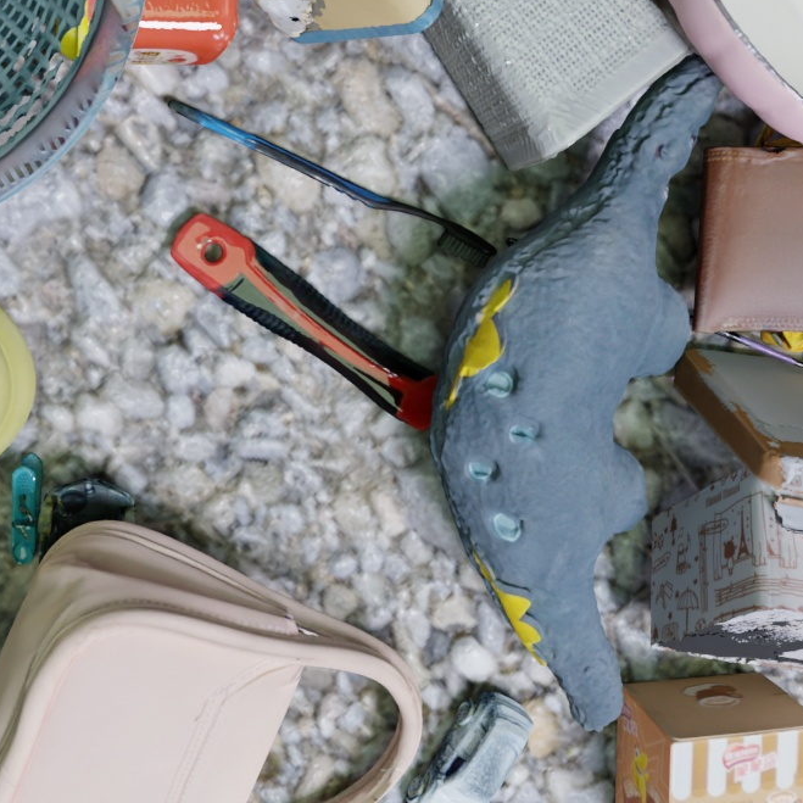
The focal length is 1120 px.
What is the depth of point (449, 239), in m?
0.582
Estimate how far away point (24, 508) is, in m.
0.570
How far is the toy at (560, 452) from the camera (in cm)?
57.0
